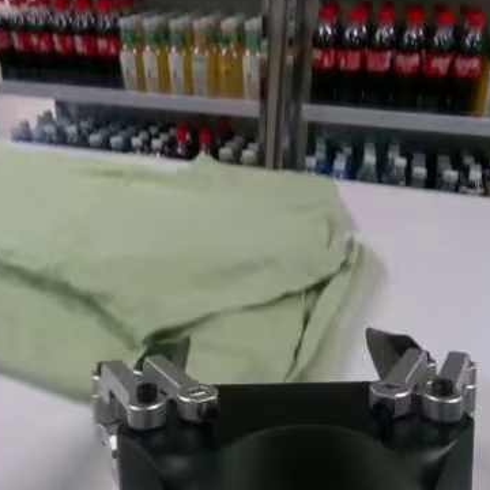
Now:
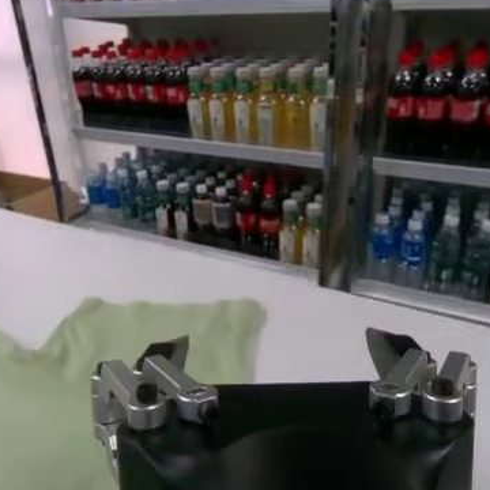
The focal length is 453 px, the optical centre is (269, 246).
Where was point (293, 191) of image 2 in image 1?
[226, 141]
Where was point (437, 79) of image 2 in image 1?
[355, 33]
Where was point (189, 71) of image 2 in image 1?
[120, 22]
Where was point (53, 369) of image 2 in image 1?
[102, 233]
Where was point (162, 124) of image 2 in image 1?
[93, 77]
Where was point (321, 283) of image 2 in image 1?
hidden
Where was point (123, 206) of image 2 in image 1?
hidden
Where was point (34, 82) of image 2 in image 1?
out of view
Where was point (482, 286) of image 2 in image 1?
hidden
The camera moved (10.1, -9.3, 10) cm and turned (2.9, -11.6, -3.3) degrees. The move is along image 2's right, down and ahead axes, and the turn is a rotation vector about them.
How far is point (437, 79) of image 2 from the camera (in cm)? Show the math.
Same point in image 1: (355, 33)
Lens distortion: small
With the camera's turn undone = (355, 33) rotated by (-2.9, 11.6, 3.3) degrees = (464, 56)
Shift in x = 464 - 437 = 27 px
Pixels from centre = 464 - 269 = 195 px
Depth = (focal length * move right - pixels from centre * move ahead) / shift = (453 * 10.1 - 195 * 10) / 27 = (4575.3 - 1950) / 27 = 2625.3 / 27 = 97.2 cm
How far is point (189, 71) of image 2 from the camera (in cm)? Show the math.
Same point in image 1: (120, 22)
Lens distortion: small
With the camera's turn undone = (120, 22) rotated by (-2.9, 11.6, 3.3) degrees = (230, 53)
Shift in x = 230 - 189 = 41 px
Pixels from centre = 230 - 269 = -39 px
Depth = (focal length * move right - pixels from centre * move ahead) / shift = (453 * 10.1 - (-39) * 10) / 41 = (4575.3 - (-390)) / 41 = 4965.3 / 41 = 121.1 cm
